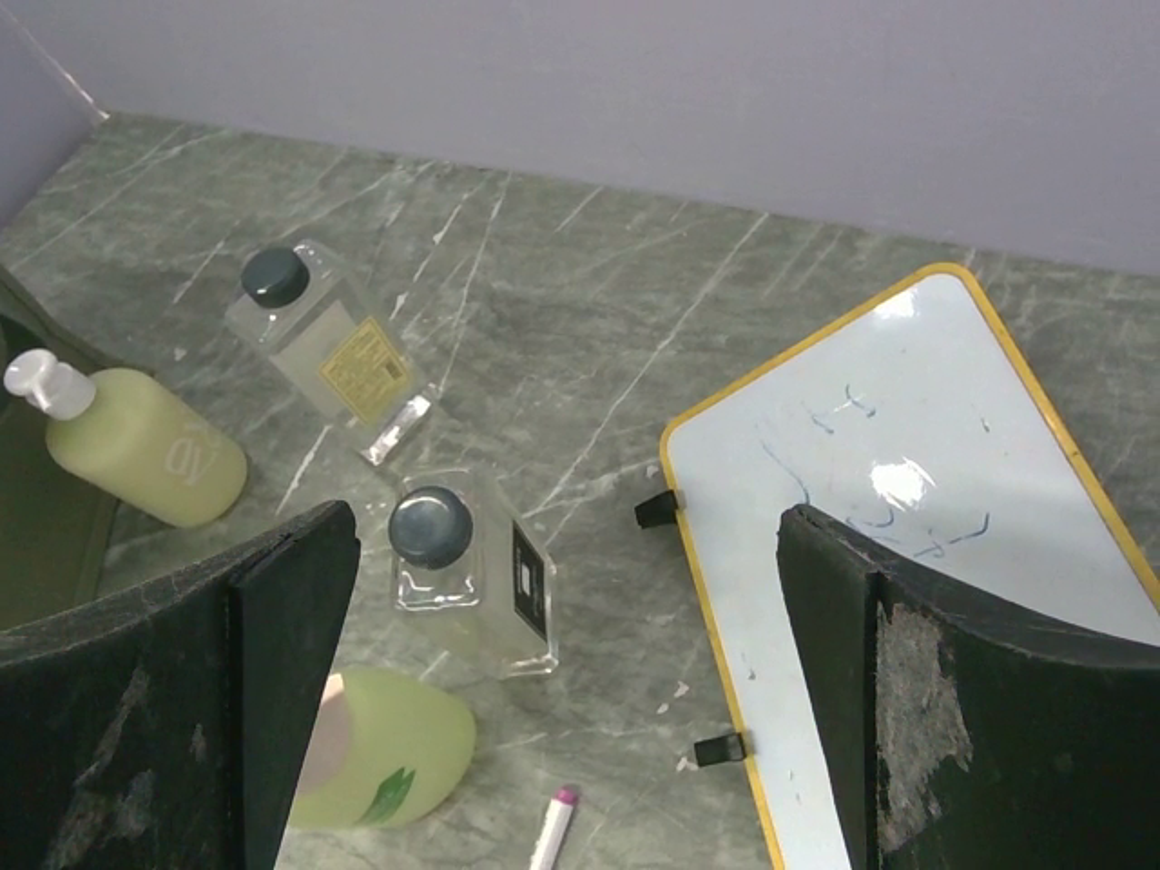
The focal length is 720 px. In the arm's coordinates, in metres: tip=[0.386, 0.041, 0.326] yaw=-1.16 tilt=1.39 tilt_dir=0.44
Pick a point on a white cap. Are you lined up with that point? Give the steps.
White cap: at (55, 388)
Where the gripper would land if it went straight down: (676, 713)
Gap right in the image ≈ -0.345 m
Gap up in the image ≈ 0.164 m
Image right, in the arm's axes = (cos(yaw), sin(yaw)) = (cos(-1.16), sin(-1.16)) = (0.399, -0.917)
Image up, in the arm's axes = (-sin(yaw), cos(yaw)) = (0.917, 0.399)
Move = gap right * image right + gap up * image up = -0.345 * (0.399, -0.917) + 0.164 * (0.917, 0.399) = (0.013, 0.382) m
New position = tip + move = (0.386, 0.041) + (0.013, 0.382) = (0.399, 0.423) m
Distance to move = sqrt(0.013^2 + 0.382^2) = 0.382 m
Lined up (within 0.02 m)? 0.382 >= 0.02, so no
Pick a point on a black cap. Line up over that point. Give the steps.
Black cap: at (276, 276)
Where the gripper would land if it went straight down: (676, 713)
Gap right in the image ≈ -0.201 m
Gap up in the image ≈ 0.210 m
Image right, in the arm's axes = (cos(yaw), sin(yaw)) = (cos(-1.16), sin(-1.16)) = (0.399, -0.917)
Image up, in the arm's axes = (-sin(yaw), cos(yaw)) = (0.917, 0.399)
Move = gap right * image right + gap up * image up = -0.201 * (0.399, -0.917) + 0.210 * (0.917, 0.399) = (0.112, 0.268) m
New position = tip + move = (0.386, 0.041) + (0.112, 0.268) = (0.498, 0.309) m
Distance to move = sqrt(0.112^2 + 0.268^2) = 0.290 m
Already lined up (within 0.02 m)? 0.290 >= 0.02, so no
